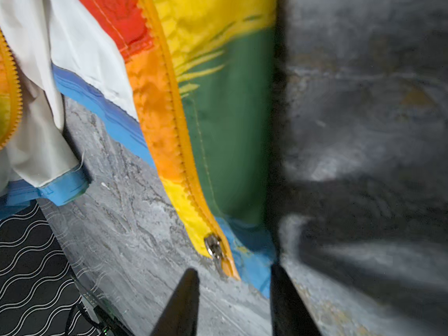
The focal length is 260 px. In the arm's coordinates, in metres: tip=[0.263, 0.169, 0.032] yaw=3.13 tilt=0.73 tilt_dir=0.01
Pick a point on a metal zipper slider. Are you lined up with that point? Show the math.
Metal zipper slider: pixel (212, 246)
Where the gripper would land if it went straight down: (249, 263)
Offset right in the picture ≈ -0.016 m
Offset up in the picture ≈ -0.001 m
Picture right, in the arm's axes = (cos(yaw), sin(yaw)) = (cos(3.13), sin(3.13)) = (-1.000, 0.012)
Picture up, in the arm's axes = (-sin(yaw), cos(yaw)) = (-0.012, -1.000)
Move = offset right · picture right + offset up · picture up = -0.016 · (-1.000, 0.012) + (-0.001) · (-0.012, -1.000) = (0.016, 0.001) m
Goal = tip + move = (0.263, 0.169) + (0.016, 0.001) = (0.279, 0.170) m
Length of the move = √(0.016² + 0.001²) = 0.016 m
Lined up (within 0.02 m)? 0.016 < 0.02, so yes
